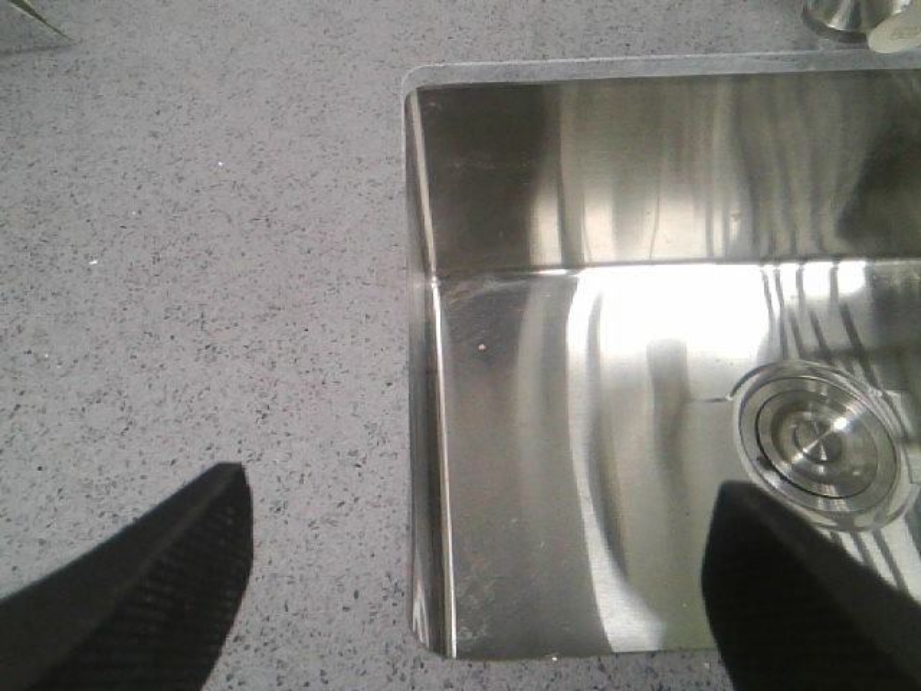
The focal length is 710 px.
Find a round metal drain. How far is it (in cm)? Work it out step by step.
Location: (816, 442)
Edge pixels: (740, 445), (897, 445)
Span in the image = 897 - 740 = 157 px
Physical span ~ 11.3 cm
Distance = focal length * physical span / span in the image = 710 * 11.3 / 157 = 51.1 cm
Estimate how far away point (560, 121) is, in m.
0.478
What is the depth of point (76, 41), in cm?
46.0
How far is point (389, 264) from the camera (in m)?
0.353
